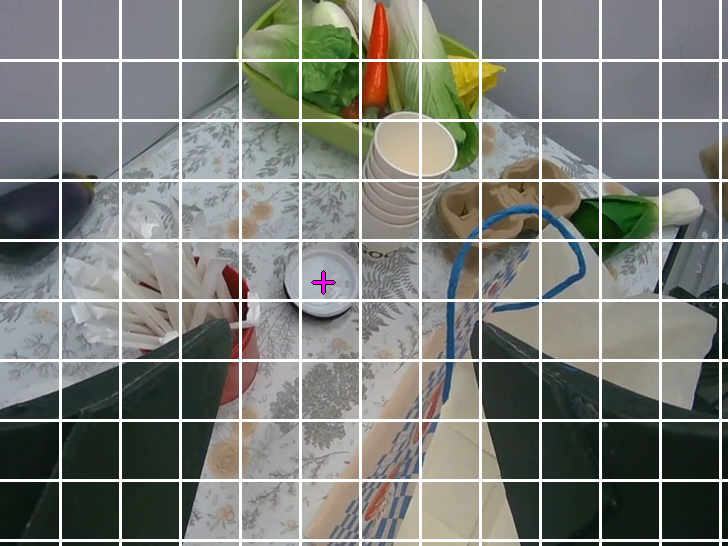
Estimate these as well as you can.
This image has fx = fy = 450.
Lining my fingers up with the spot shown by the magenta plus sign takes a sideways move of 4 cm to the left.
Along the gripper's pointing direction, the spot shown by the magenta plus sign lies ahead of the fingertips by 27 cm.
